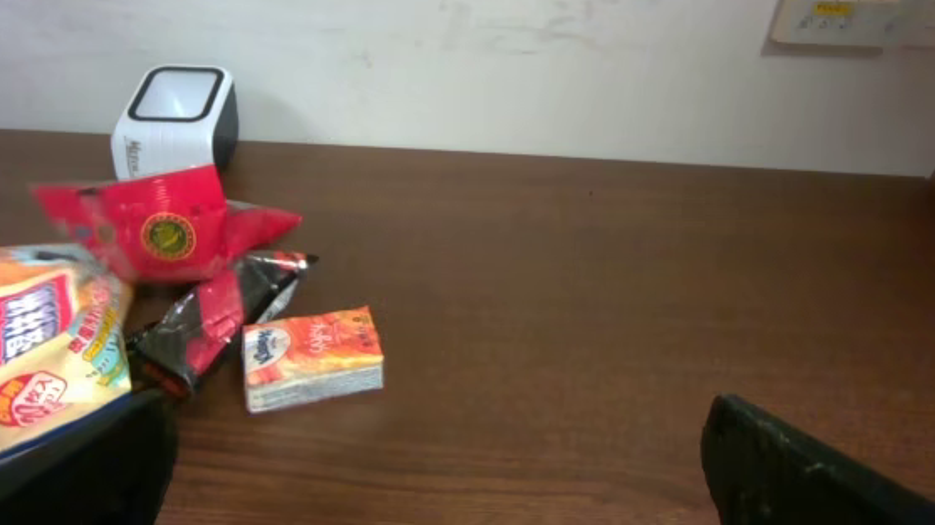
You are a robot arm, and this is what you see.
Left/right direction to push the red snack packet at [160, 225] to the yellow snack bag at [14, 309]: left.
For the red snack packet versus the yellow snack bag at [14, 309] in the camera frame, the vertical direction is up.
